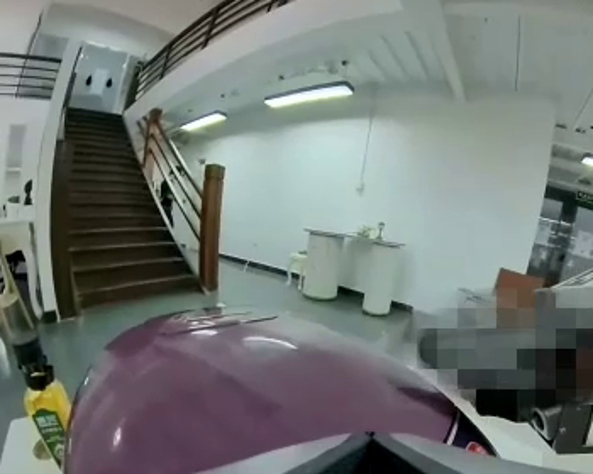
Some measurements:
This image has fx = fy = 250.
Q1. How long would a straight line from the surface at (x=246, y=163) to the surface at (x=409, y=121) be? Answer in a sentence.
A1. The estimated distance from the surface at (x=409, y=121) to the surface at (x=246, y=163) is 2.58 meters.

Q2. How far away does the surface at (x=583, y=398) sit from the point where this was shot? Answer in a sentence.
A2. The picture puts the surface at (x=583, y=398) at a depth of 0.08 meters.

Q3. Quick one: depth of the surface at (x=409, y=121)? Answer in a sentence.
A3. The z-distance from the camera to the surface at (x=409, y=121) is 2.71 meters.

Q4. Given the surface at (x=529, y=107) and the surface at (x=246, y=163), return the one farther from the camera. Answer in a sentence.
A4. Of the two, the surface at (x=529, y=107) and the surface at (x=246, y=163), the farther is the surface at (x=246, y=163).

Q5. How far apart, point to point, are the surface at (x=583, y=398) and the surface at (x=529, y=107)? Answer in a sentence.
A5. Measured point to point, the surface at (x=583, y=398) and the surface at (x=529, y=107) are 3.08 meters apart.

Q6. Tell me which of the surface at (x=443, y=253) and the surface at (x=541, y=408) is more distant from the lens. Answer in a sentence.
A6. Of the surface at (x=443, y=253) and the surface at (x=541, y=408), the more distant from the viewpoint is the surface at (x=443, y=253).

